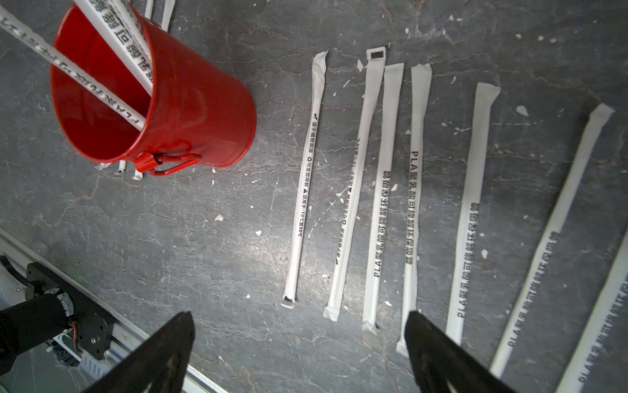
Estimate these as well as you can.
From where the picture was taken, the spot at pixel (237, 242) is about 10 in away.
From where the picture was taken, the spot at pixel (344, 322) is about 9 in away.
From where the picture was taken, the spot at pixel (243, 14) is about 9 in away.
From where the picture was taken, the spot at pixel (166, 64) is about 5 in away.
